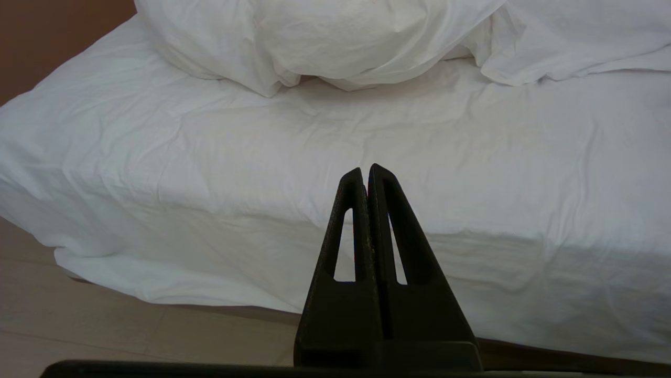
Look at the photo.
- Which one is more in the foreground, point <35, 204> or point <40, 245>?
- Point <35, 204> is nearer the lens.
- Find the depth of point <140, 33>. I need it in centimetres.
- I'd estimate 76.6 centimetres.
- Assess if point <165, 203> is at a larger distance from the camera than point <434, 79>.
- No.
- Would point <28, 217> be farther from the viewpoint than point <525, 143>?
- Yes.
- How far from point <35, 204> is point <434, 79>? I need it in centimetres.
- Just about 71.7 centimetres.
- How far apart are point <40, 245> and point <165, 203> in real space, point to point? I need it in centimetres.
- Somewhere around 90.0 centimetres.
